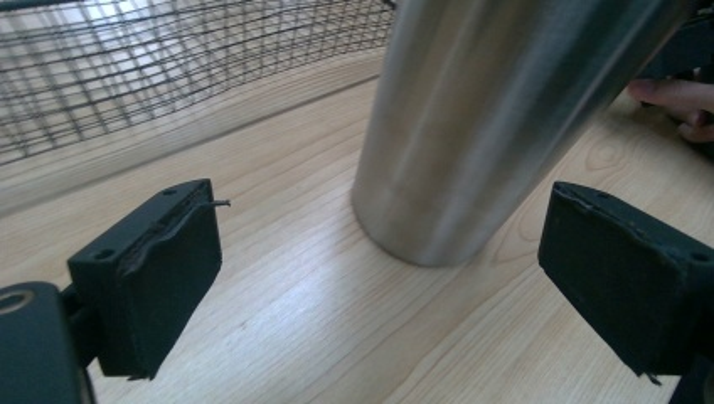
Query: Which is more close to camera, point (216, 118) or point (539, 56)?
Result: point (539, 56)
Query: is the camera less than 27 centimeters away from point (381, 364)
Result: yes
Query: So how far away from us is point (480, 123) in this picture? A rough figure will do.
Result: ~13 centimeters
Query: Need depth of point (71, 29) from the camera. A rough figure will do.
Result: ~27 centimeters
